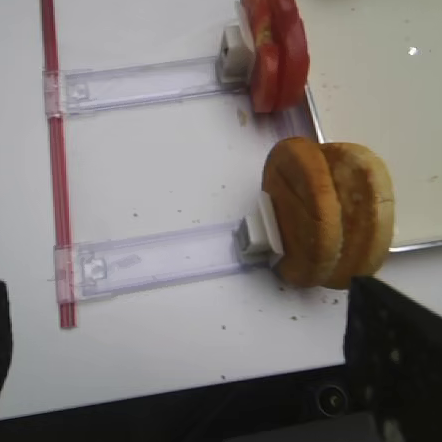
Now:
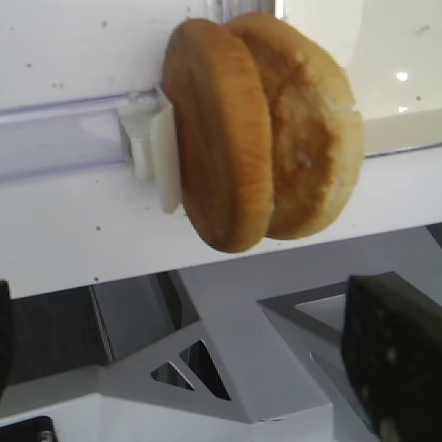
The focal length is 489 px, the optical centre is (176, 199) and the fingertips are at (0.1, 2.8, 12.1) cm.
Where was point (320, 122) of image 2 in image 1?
[359, 168]
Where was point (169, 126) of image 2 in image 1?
[269, 200]
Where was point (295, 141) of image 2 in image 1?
[349, 189]
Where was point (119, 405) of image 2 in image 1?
out of view
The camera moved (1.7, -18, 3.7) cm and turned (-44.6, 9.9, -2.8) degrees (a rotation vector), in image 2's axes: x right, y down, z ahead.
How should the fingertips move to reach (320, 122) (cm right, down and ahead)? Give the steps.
Same point in image 1: (359, 168)
Lens distortion: small
Corrected for the turn = (359, 168) rotated by (44.6, -9.9, 2.8) degrees = (338, -314)
Shift in y = -314 - 122 = -436 px
Pixels from centre = -314 - 199 = -513 px
Depth = (focal length * move down - pixels from centre * move ahead) / shift = (489 * (-18) - (-513) * 3.7) / (-436) = (-8802 - (-1898.1)) / (-436) = -6903.9 / (-436) = 15.8 cm
Right of the camera = (x - centre x) * depth / focal length = (320 - 176) * 15.8 / 489 = 4.7 cm
Down from the camera = (y - centre y) * depth / focal length = (122 - 199) * 15.8 / 489 = -2.5 cm
Offset = (right, down, depth) - fingertips = (4.7, -2.5, 15.8) - (0.1, 2.8, 12.1) = (4.6, -5.3, 3.7) cm
Between the fingers? no
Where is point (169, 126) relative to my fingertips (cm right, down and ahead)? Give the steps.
Same point in image 1: (269, 200)
Lens distortion: small
Corrected for the turn = (269, 200) rotated by (44.6, -9.9, 2.8) degrees = (209, -271)
Shift in y = -271 - 126 = -397 px
Pixels from centre = -271 - 199 = -470 px
Depth = (focal length * move down - pixels from centre * move ahead) / shift = (489 * (-18) - (-470) * 3.7) / (-397) = (-8802 - (-1739)) / (-397) = -7063 / (-397) = 17.8 cm
Right of the camera = (x - centre x) * depth / focal length = (169 - 176) * 17.8 / 489 = -0.3 cm
Down from the camera = (y - centre y) * depth / focal length = (126 - 199) * 17.8 / 489 = -2.7 cm
Offset = (right, down, depth) - fingertips = (-0.3, -2.7, 17.8) - (0.1, 2.8, 12.1) = (-0.4, -5.5, 5.7) cm
Between the fingers? no
